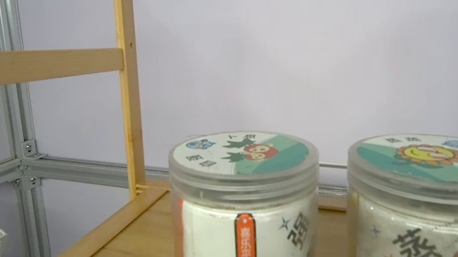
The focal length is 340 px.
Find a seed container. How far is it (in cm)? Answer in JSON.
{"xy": [242, 245], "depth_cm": 15.8}
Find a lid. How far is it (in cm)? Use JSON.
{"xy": [242, 152], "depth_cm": 18.5}
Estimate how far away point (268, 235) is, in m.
0.158
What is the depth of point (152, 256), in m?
0.237
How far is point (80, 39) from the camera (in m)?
0.578
